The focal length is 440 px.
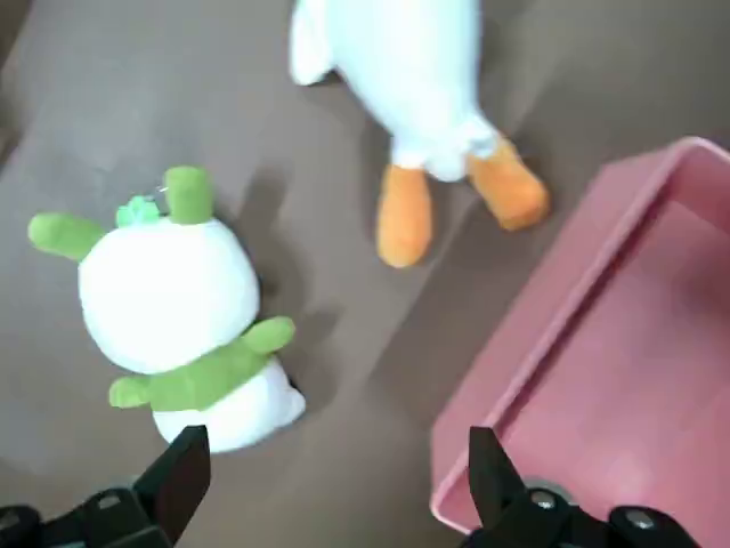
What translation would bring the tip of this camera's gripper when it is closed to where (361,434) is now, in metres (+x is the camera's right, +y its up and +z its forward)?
(0.003, -0.101, 0.279)

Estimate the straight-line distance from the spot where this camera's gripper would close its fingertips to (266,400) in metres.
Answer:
0.215

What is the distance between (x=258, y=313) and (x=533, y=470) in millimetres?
309

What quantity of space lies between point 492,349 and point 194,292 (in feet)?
0.830

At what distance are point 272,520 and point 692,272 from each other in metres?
0.473

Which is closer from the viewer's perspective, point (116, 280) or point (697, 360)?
point (116, 280)

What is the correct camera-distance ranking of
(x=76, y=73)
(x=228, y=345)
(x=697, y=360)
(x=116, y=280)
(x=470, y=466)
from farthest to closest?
(x=697, y=360)
(x=76, y=73)
(x=228, y=345)
(x=116, y=280)
(x=470, y=466)

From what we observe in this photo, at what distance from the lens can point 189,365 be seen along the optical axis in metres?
0.328

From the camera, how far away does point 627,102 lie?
0.371 m

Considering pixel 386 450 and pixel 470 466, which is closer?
pixel 470 466

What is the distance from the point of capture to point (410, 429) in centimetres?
43.2

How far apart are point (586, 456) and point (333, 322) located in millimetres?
281

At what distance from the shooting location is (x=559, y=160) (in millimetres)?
381

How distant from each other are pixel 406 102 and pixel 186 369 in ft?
0.827

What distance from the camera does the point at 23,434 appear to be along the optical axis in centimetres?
44.0

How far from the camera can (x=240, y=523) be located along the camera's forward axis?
45.7 centimetres

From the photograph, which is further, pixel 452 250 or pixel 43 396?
pixel 43 396

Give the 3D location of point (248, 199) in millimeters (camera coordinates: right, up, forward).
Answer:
(-105, 68, 392)

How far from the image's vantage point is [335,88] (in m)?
0.374

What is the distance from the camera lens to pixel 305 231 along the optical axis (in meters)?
0.397

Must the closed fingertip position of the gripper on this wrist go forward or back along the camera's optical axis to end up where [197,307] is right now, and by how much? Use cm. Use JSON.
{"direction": "forward", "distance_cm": 17.0}

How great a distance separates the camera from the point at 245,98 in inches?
14.79

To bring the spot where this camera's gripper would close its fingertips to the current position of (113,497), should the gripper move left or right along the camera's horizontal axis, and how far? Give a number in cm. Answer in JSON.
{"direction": "left", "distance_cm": 4.9}

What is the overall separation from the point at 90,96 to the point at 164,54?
0.246 ft

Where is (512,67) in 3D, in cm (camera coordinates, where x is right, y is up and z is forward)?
(12.3, 17.4, 36.8)

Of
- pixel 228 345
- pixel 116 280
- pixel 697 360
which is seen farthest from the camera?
pixel 697 360

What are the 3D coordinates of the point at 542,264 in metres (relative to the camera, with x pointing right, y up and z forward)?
(0.156, 0.010, 0.392)
